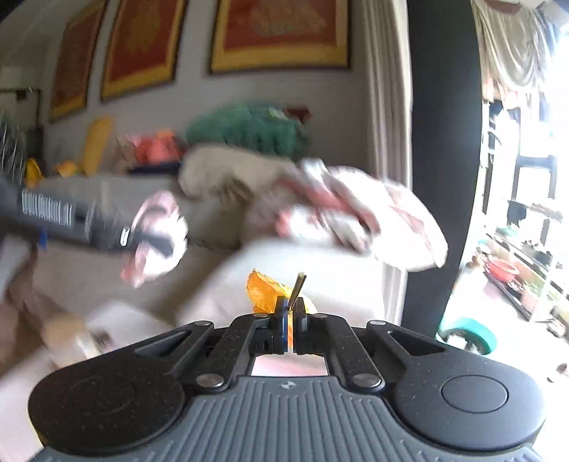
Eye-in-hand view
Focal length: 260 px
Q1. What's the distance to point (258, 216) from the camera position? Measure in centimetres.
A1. Maybe 68.3 centimetres.

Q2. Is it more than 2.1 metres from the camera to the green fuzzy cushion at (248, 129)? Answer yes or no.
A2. No

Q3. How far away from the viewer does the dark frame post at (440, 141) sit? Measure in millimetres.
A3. About 700 millimetres from the camera.

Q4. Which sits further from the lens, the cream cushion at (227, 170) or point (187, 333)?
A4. The cream cushion at (227, 170) is the more distant one.

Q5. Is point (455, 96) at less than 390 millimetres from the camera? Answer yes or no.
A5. No

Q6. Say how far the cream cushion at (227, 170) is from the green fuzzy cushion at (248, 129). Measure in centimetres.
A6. It's about 16.7 centimetres.

